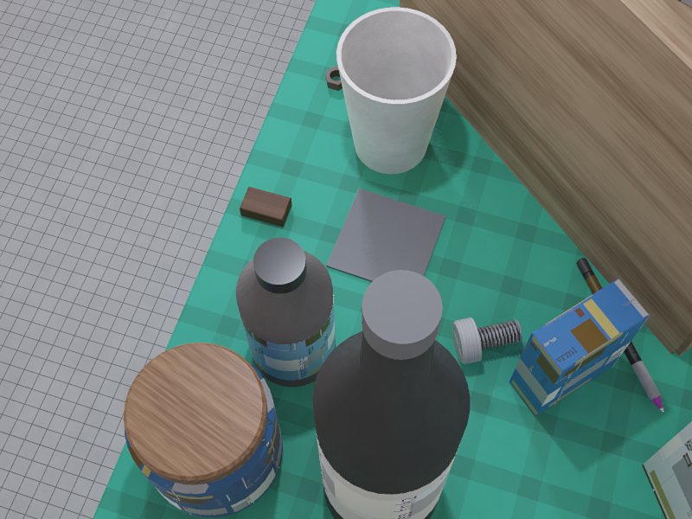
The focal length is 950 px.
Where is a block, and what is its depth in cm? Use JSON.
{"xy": [265, 207], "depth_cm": 70.4}
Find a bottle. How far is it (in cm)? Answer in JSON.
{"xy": [286, 312], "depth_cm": 56.0}
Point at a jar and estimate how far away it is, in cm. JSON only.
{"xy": [203, 429], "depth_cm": 54.3}
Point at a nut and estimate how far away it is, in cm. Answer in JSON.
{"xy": [331, 82], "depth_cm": 75.7}
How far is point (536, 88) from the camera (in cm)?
63.2
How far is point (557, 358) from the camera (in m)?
0.565
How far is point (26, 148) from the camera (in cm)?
184.0
